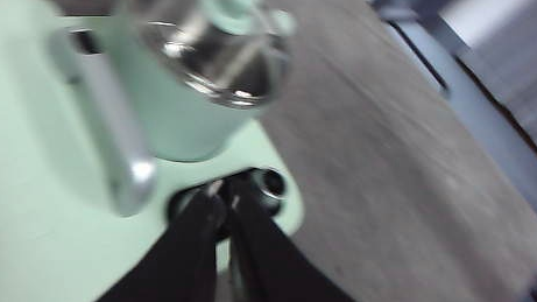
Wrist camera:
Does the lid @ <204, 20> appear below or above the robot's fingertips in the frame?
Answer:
Above
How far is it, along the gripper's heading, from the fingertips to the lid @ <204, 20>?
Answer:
About 30 centimetres
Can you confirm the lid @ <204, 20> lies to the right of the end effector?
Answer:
No
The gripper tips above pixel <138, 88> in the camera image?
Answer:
No
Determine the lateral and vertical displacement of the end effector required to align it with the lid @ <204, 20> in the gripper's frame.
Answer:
2 centimetres to the left, 4 centimetres down
